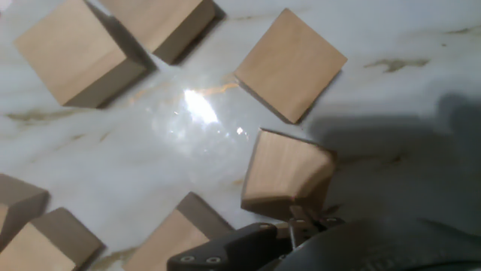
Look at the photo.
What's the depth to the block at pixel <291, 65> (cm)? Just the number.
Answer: 24.4
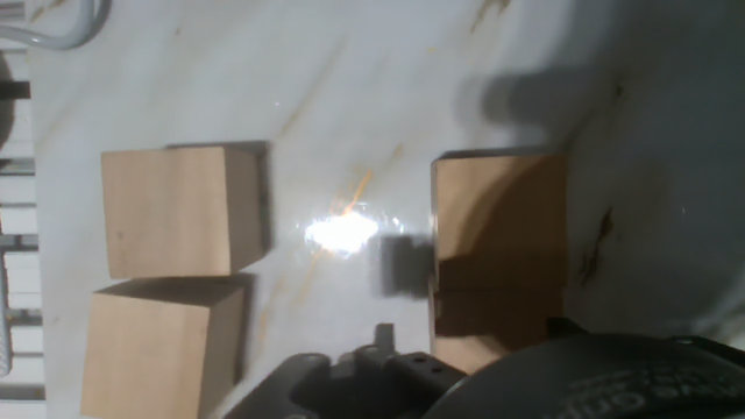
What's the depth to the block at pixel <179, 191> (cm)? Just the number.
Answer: 24.5
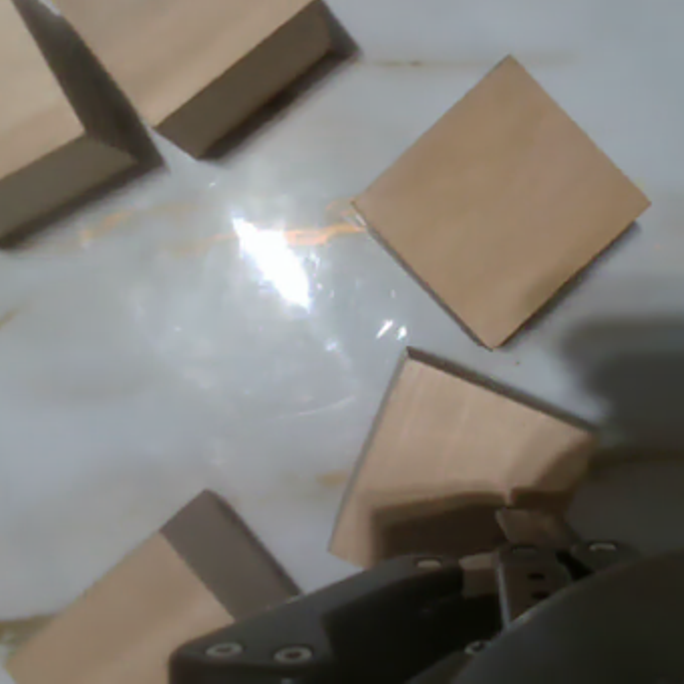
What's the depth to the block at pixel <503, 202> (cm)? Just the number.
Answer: 25.2
